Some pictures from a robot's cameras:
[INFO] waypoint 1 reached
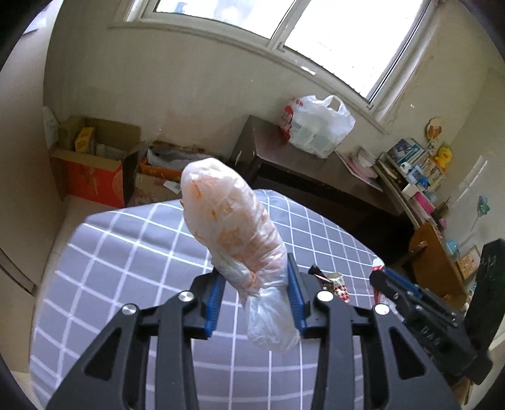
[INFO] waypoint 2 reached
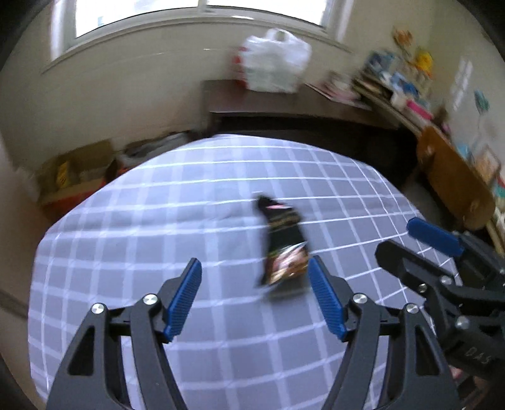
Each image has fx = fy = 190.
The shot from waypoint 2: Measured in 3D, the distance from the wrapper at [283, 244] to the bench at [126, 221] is 0.154 m.
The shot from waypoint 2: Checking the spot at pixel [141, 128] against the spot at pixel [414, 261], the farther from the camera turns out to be the spot at pixel [141, 128].
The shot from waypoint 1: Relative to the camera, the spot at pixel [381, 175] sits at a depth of 0.952 m.
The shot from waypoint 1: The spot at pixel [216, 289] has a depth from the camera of 0.089 m.
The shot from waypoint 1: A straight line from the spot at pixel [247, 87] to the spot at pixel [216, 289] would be 0.886 m long.
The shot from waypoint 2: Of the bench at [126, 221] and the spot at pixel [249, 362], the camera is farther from the bench at [126, 221].
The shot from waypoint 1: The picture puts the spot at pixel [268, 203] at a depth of 0.315 m.
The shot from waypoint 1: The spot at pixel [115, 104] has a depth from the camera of 0.688 m.
